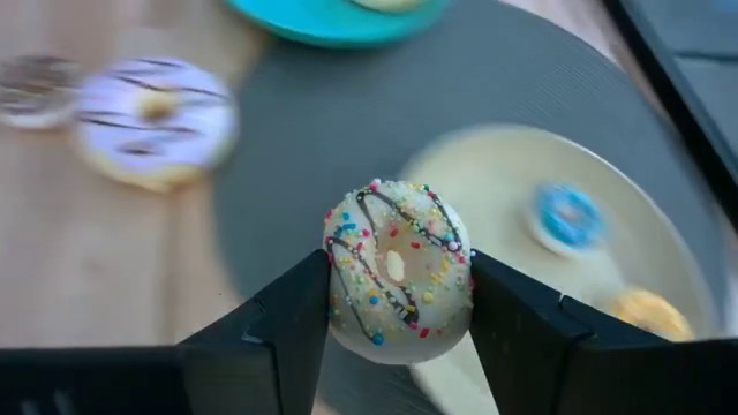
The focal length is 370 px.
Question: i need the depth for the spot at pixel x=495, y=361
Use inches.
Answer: 3.3 in

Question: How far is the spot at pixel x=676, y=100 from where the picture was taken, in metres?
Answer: 0.337 m

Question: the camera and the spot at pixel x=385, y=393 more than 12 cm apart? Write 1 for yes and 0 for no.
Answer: 1

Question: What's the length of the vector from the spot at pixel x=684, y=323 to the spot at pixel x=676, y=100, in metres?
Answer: 0.222 m

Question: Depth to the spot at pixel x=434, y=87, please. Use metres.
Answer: 0.295 m

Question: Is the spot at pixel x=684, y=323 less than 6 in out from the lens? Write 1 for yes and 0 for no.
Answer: 0

